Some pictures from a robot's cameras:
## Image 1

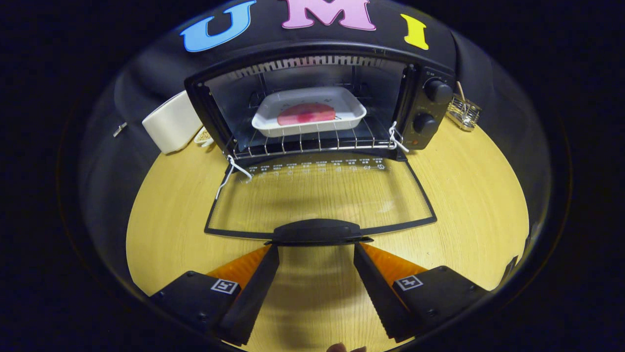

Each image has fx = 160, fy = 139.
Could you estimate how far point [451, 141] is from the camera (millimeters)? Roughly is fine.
263 millimeters
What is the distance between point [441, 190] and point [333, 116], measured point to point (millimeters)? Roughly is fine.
208 millimeters
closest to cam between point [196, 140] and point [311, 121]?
point [311, 121]
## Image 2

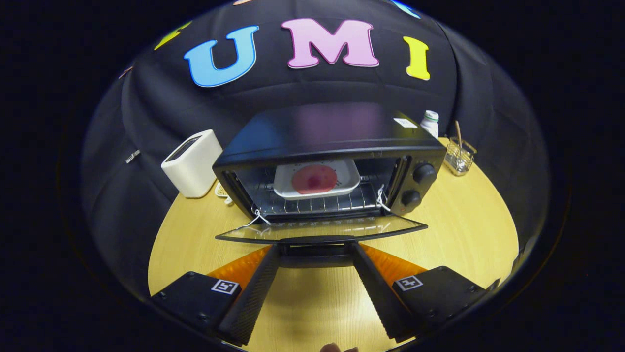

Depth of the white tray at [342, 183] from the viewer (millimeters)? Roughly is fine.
259 millimeters
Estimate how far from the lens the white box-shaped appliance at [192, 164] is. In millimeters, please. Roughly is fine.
340 millimeters
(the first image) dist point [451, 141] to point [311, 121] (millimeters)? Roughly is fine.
338 millimeters
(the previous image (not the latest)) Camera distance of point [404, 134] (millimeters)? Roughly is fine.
196 millimeters
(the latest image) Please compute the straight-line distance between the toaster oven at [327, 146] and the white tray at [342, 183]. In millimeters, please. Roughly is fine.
112 millimeters
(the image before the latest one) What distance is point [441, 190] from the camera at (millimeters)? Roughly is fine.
193 millimeters
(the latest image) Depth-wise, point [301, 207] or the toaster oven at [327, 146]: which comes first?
the toaster oven at [327, 146]
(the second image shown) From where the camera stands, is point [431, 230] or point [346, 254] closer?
point [346, 254]
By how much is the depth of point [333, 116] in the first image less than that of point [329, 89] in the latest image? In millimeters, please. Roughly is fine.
377 millimeters
